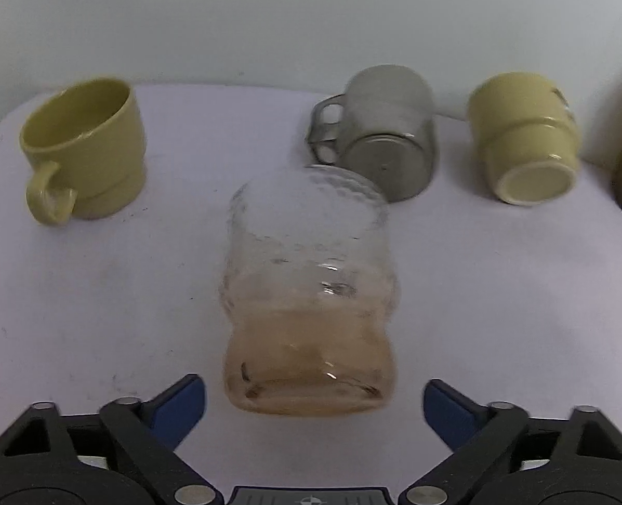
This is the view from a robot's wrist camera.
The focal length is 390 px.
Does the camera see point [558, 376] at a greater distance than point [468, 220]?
no

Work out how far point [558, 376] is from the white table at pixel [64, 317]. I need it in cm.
32.1

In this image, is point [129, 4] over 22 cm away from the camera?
yes

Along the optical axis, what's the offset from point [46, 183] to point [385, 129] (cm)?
5.5

